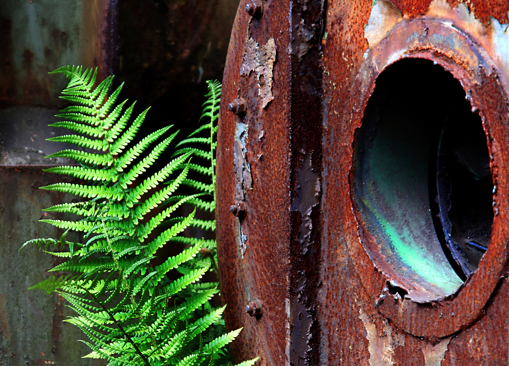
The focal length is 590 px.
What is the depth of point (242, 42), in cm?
111.7
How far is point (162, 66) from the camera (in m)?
1.339
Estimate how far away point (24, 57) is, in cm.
128.1
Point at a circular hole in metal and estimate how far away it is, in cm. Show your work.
Position in the image: (421, 178)
Opposite edges: (413, 58), (431, 299)
Apparent size = sqrt((431 - 413)^2 + (299 - 58)^2) = 242 px
Actual size ≈ 39.0 cm
Depth = focal length * actual size / apparent size = 590 * 39.0 / 242 = 95.1 cm
